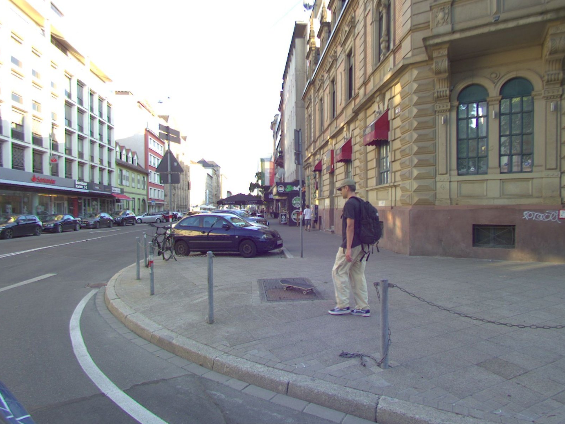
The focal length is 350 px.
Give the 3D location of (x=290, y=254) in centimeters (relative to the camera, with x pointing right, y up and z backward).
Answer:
(23, -127, -1090)

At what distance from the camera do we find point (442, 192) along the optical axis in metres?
9.19

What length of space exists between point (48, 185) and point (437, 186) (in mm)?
32040

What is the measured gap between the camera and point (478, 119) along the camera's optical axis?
8.95 m

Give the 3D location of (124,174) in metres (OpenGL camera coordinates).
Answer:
(-23.11, 5.33, -50.88)

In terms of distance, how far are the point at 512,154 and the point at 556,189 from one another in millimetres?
1181

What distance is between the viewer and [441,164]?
30.0ft

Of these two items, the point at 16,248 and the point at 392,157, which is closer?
the point at 392,157

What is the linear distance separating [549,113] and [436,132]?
232 centimetres

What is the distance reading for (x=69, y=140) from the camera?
3712 cm

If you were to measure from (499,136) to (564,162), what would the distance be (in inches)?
55.0

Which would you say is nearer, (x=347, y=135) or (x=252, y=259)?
(x=252, y=259)

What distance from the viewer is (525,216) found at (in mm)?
8299

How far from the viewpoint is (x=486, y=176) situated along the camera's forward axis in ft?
28.6

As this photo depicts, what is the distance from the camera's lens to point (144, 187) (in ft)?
201

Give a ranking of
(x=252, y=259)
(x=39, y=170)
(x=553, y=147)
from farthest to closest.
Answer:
(x=39, y=170), (x=252, y=259), (x=553, y=147)

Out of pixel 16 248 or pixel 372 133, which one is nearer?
pixel 372 133

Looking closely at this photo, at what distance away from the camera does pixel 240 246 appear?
1113 cm

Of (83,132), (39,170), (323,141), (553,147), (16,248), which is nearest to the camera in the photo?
(553,147)

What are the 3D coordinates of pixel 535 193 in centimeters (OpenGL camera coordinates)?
(584, 40, -828)

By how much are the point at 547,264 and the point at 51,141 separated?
123 ft

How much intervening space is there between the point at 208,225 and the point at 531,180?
30.1 ft

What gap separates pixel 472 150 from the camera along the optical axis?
356 inches
